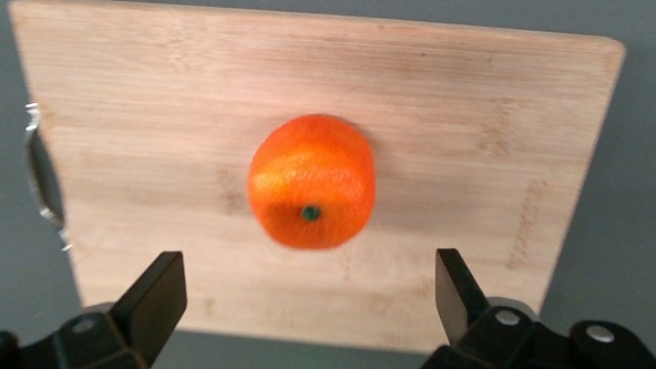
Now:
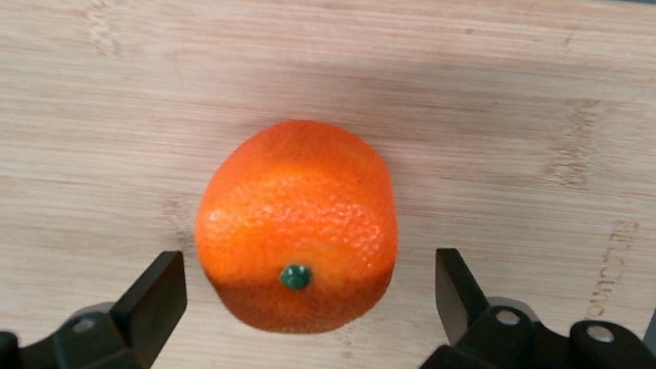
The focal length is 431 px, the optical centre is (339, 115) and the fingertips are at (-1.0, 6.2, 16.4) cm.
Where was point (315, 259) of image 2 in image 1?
[322, 202]
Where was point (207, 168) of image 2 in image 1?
[248, 147]
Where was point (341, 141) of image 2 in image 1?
[338, 129]
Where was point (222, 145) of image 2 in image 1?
[258, 132]
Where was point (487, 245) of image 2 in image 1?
[442, 198]
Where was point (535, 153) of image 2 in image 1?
[472, 134]
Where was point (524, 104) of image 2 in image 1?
[462, 102]
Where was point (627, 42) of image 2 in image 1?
[530, 61]
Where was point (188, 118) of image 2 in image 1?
[235, 113]
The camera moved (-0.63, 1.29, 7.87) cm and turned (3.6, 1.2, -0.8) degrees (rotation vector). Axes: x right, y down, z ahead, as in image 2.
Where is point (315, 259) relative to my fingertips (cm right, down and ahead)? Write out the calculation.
Match in image 1: (322, 202)
Lens distortion: small
Without the rotation = (322, 202) rotated by (-3.6, -1.2, 0.8) degrees = (311, 230)
Shift in y = 230 - 259 = -29 px
Pixels from centre = 230 - 115 = 115 px
Depth = (focal length * move down - pixels from centre * move ahead) / shift = (431 * 1.29 - 115 * 7.87) / (-29) = (555.99 - 905.05) / (-29) = -349.06 / (-29) = 12.0 cm
Right of the camera = (x - centre x) * depth / focal length = (315 - 339) * 12.0 / 431 = -0.7 cm
Down from the camera = (y - centre y) * depth / focal length = (259 - 115) * 12.0 / 431 = 4.0 cm
From the fingertips = (right, down, depth) - fingertips = (-0.7, 4.0, 12.0) - (-1.0, 6.2, 16.4) = (0.3, -2.2, -4.4) cm
Between the fingers? no
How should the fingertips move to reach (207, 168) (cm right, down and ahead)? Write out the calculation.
Match in image 1: (248, 147)
Lens distortion: small
Without the rotation = (248, 147) rotated by (-3.6, -1.2, 0.8) degrees = (237, 173)
Shift in x = 237 - 207 = 30 px
Pixels from centre = 237 - 339 = -102 px
Depth = (focal length * move right - pixels from centre * move ahead) / shift = (431 * (-0.63) - (-102) * 7.87) / 30 = (-271.53 - (-802.74)) / 30 = 531.21 / 30 = 17.7 cm
Right of the camera = (x - centre x) * depth / focal length = (207 - 339) * 17.7 / 431 = -5.4 cm
Down from the camera = (y - centre y) * depth / focal length = (168 - 115) * 17.7 / 431 = 2.2 cm
From the fingertips = (right, down, depth) - fingertips = (-5.4, 2.2, 17.7) - (-1.0, 6.2, 16.4) = (-4.4, -4.0, 1.3) cm
Between the fingers? no
